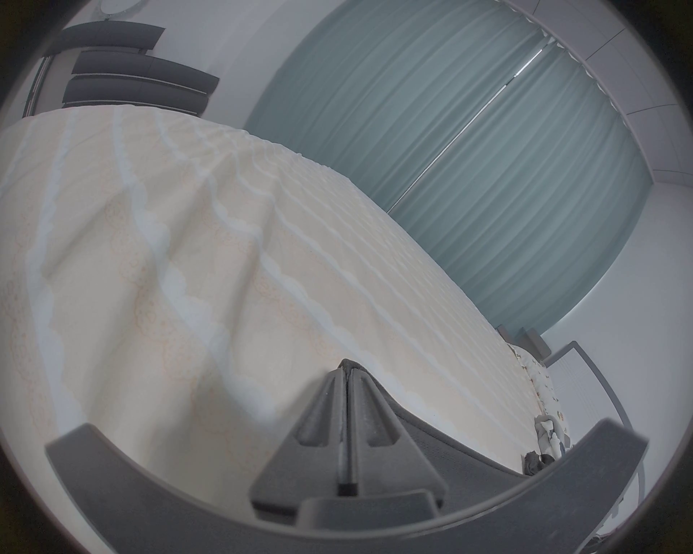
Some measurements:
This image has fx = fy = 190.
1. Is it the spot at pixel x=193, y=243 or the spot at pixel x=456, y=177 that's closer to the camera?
the spot at pixel x=193, y=243
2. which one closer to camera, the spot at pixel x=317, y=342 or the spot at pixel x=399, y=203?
the spot at pixel x=317, y=342
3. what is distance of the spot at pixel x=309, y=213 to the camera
27 cm
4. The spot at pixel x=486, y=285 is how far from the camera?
118 cm
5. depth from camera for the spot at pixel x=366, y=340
16 cm
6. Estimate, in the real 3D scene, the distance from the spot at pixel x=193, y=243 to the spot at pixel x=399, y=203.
128 cm
